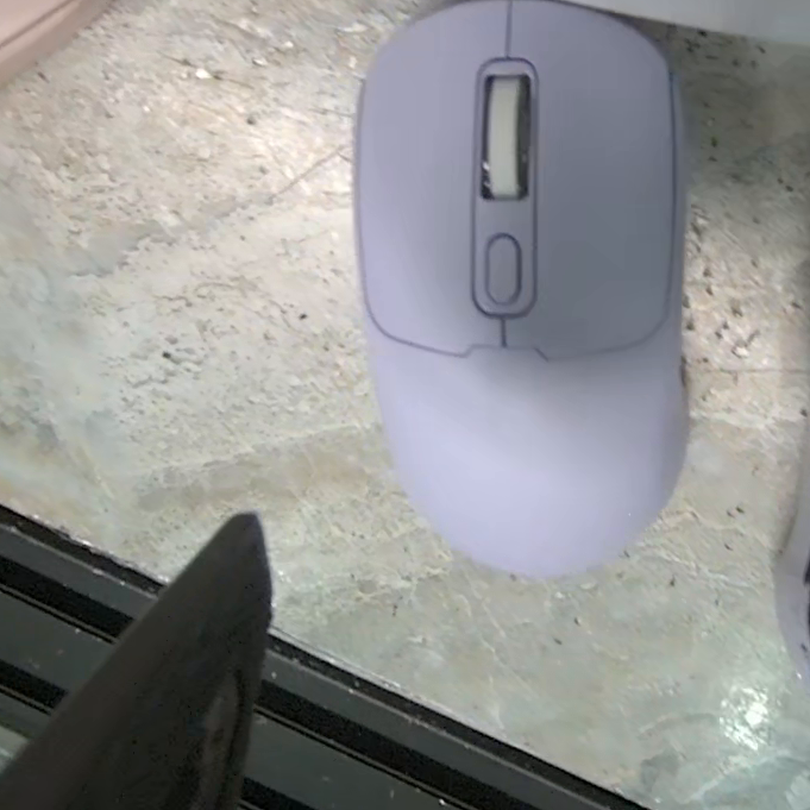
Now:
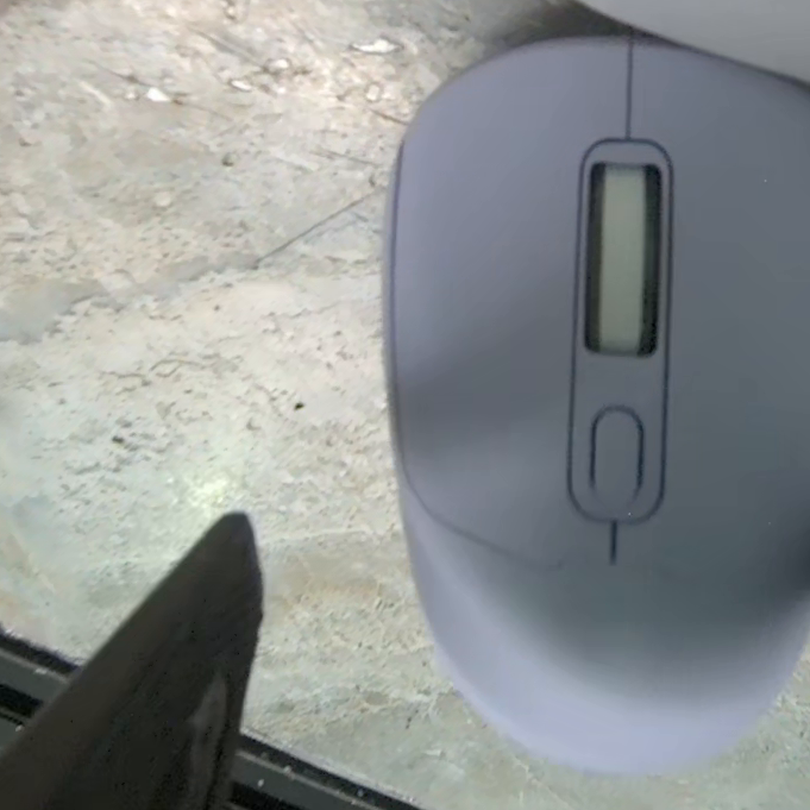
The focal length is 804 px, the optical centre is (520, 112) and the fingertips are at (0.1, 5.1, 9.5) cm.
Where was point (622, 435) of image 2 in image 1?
[506, 254]
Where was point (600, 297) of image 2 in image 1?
[489, 164]
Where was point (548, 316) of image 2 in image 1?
[456, 180]
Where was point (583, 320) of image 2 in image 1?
[479, 179]
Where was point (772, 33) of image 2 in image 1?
out of view
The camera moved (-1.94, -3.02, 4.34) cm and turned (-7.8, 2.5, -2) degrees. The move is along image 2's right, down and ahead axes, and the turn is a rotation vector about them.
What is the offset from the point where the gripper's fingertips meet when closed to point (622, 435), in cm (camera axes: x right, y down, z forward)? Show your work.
Match in image 1: (506, 254)
Lens distortion: small
With the camera's turn undone = (506, 254) rotated by (7.8, -2.5, 2) degrees = (468, 142)
Shift in y = 142 - 435 = -293 px
Pixels from centre = 142 - 112 = 30 px
Depth = (focal length * move down - pixels from centre * move ahead) / shift = (804 * (-3.02) - 30 * 4.34) / (-293) = (-2428.08 - 130.2) / (-293) = -2558.28 / (-293) = 8.7 cm
Right of the camera: about 1.1 cm
Down from the camera: about 3.3 cm
From the fingertips = (right, down, depth) - fingertips = (1.1, 3.3, 8.7) - (0.1, 5.1, 9.5) = (1.0, -1.8, -0.8) cm
Between the fingers? no
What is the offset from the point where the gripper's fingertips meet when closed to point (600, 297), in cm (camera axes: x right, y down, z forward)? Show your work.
Match in image 1: (489, 164)
Lens distortion: small
With the camera's turn undone = (489, 164) rotated by (7.8, -2.5, 2) degrees = (454, 53)
Shift in y = 53 - 297 = -244 px
Pixels from centre = 53 - 112 = -59 px
Depth = (focal length * move down - pixels from centre * move ahead) / shift = (804 * (-3.02) - (-59) * 4.34) / (-244) = (-2428.08 - (-256.06)) / (-244) = -2172.02 / (-244) = 8.9 cm
Right of the camera = (x - centre x) * depth / focal length = (600 - 520) * 8.9 / 804 = 0.9 cm
Down from the camera = (y - centre y) * depth / focal length = (297 - 112) * 8.9 / 804 = 2.0 cm
From the fingertips = (right, down, depth) - fingertips = (0.9, 2.0, 8.9) - (0.1, 5.1, 9.5) = (0.8, -3.1, -0.6) cm
Between the fingers? no
